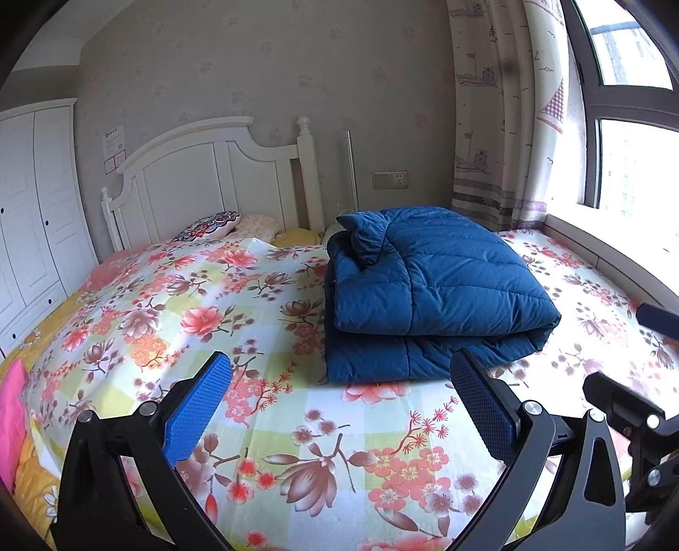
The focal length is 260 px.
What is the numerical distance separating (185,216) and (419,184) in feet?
4.381

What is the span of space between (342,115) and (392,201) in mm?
511

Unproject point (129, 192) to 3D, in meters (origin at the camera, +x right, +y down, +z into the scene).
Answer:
(-1.416, -0.590, 1.246)

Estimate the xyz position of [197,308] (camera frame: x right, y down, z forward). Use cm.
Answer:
(-25.6, 4.8, 41.3)

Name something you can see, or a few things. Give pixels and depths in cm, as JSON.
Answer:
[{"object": "curtain", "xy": [505, 110], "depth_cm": 60.9}, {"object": "white headboard", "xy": [212, 178], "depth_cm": 122.6}, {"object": "floral bed sheet", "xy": [204, 322], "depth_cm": 39.5}]

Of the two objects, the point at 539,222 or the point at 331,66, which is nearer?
the point at 539,222

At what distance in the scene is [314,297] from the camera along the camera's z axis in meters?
0.432

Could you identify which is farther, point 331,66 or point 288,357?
point 331,66

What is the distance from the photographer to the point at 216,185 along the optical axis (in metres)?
1.244

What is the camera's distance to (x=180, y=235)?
1048 millimetres

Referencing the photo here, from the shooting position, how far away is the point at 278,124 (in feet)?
3.704

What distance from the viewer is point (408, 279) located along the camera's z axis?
229mm

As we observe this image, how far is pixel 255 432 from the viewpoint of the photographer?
0.219 m

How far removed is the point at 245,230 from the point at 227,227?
8.6 cm

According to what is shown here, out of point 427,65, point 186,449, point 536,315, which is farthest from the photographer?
point 427,65

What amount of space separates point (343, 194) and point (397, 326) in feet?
3.832

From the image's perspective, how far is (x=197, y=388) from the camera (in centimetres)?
7.7

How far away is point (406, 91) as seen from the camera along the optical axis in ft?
3.354
